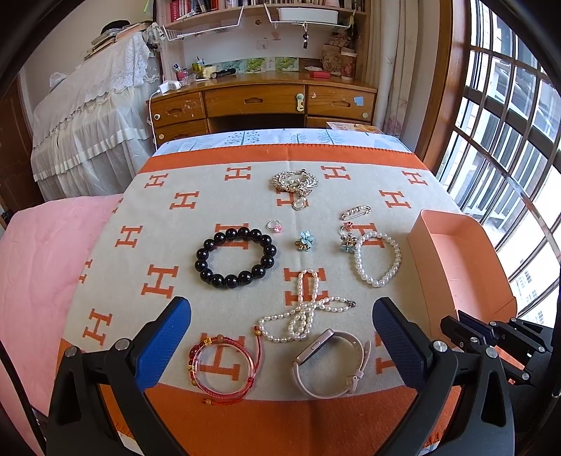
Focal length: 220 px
What distance separates the surface at (355, 132) from the camera? Tell me briefly. Answer: Maybe 506 millimetres.
Is the surface at (219, 84) in excess of 400 millimetres from the lens? Answer: yes
Which of these is closer to the viewer: the surface at (423, 227) or the surface at (313, 140)? Answer in a sentence. Answer: The nearer one is the surface at (423, 227).
What's the 3D distance the surface at (354, 236) to the surface at (355, 132)? Tell me briefly. Answer: Close to 386 millimetres.
How much more distant from the viewpoint is the surface at (236, 230) than the surface at (357, 347)? Tell me briefly. Answer: 96 millimetres behind.
I'd like the distance from the camera to the surface at (354, 236). Tell me briefly. Answer: About 268 millimetres from the camera.
